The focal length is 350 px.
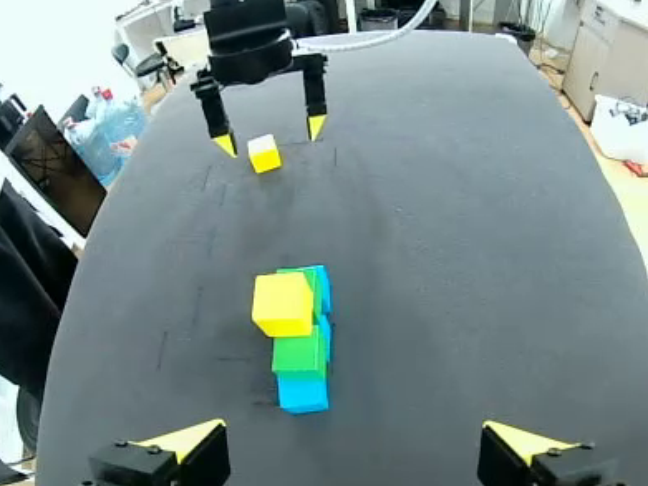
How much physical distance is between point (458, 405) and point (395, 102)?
15.40 inches

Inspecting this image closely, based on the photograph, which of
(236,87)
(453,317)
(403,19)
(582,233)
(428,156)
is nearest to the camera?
(453,317)

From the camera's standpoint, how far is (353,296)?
294 millimetres

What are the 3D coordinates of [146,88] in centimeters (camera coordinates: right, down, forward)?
(-148.1, -133.9, 245.6)

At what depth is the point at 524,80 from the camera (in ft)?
1.536

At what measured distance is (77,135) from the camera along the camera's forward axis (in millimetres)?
1537

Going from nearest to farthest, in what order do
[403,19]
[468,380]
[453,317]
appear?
[468,380]
[453,317]
[403,19]

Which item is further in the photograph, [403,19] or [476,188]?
[403,19]

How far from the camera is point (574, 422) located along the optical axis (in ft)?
0.637

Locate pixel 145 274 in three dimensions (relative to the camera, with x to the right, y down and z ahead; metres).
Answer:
(-0.199, 0.028, 0.351)

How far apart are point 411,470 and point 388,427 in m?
0.038

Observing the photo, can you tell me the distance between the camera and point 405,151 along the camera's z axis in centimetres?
38.8

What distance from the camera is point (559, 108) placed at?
16.37 inches

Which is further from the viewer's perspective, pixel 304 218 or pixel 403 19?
pixel 403 19

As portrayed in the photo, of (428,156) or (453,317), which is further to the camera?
(428,156)

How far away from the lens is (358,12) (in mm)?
2087

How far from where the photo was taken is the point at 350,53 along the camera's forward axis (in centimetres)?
57.0

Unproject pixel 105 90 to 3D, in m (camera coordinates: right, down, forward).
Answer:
(-1.313, -0.970, 1.659)

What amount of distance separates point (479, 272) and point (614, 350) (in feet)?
0.489

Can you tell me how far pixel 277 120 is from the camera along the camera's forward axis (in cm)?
46.8

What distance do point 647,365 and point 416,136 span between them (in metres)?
0.357

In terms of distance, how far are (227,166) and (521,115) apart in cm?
40.0

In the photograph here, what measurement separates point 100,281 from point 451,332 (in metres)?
0.391
